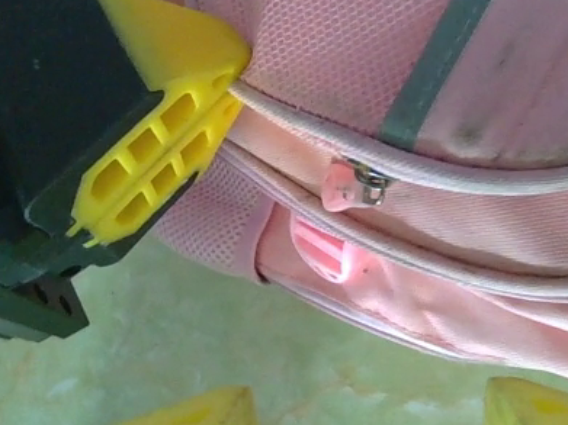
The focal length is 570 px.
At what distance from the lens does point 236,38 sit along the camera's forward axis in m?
0.154

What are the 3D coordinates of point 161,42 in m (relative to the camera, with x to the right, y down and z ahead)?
(-0.028, -0.040, 0.136)

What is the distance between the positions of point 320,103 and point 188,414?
0.084 metres

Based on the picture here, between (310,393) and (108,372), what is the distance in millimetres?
139

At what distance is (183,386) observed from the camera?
0.310m

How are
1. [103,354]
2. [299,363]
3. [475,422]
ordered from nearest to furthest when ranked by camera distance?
1. [475,422]
2. [299,363]
3. [103,354]

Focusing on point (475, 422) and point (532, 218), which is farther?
point (475, 422)

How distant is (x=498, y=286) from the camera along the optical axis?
0.459ft

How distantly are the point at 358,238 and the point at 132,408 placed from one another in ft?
0.730

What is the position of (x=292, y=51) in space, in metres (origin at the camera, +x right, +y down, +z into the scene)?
(0.002, -0.041, 0.144)

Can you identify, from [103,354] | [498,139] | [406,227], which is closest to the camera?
[498,139]

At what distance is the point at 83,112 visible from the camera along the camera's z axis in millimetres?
126

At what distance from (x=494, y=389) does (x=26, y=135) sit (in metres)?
0.103

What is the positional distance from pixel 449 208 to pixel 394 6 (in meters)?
0.051

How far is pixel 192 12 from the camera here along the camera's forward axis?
0.150 metres

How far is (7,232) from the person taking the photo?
0.123m

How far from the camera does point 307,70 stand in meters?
0.143

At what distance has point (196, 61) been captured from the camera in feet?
0.455

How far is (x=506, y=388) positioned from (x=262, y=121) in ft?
0.363

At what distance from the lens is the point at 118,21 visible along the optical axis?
135 mm

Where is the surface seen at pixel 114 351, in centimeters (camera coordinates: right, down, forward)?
(-9.7, 8.0, 34.5)

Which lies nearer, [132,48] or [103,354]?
[132,48]

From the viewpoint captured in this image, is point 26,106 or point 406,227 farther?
point 406,227
